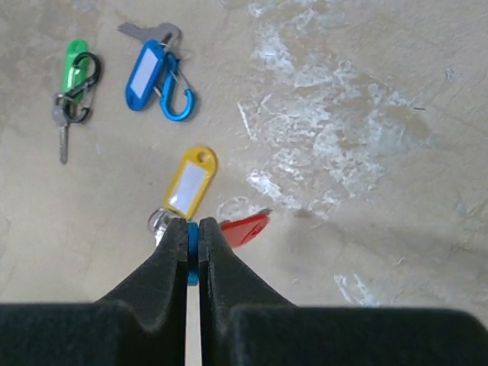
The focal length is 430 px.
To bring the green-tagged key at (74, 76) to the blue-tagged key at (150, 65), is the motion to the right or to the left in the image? Right.
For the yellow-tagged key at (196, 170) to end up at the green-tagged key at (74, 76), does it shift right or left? Left.
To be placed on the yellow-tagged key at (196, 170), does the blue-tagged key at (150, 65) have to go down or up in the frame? Down.
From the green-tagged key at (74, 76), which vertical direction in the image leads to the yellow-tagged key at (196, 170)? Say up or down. Down.
